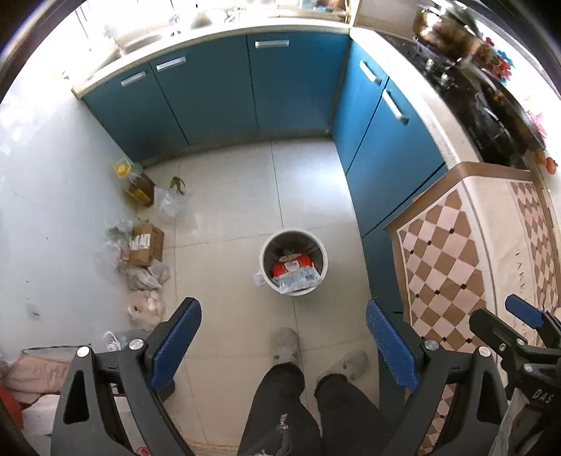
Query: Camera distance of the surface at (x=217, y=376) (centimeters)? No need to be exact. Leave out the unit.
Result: 82
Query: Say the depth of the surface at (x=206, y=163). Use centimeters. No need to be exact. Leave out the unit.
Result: 114
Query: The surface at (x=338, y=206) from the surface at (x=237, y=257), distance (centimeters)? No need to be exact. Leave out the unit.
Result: 56
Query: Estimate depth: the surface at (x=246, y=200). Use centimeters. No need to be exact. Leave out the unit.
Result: 107
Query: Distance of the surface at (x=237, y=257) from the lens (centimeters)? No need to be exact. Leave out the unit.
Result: 99
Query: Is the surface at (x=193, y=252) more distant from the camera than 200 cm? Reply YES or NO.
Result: NO
